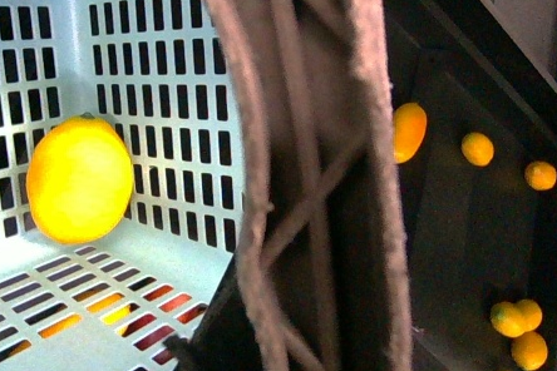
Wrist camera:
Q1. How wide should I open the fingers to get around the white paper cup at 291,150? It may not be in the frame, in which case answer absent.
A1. absent

Q2. For a two-finger grasp, how wide is the lemon at 80,179? It may not be in the frame, in which case answer absent.
A2. Roughly 6.3 centimetres.

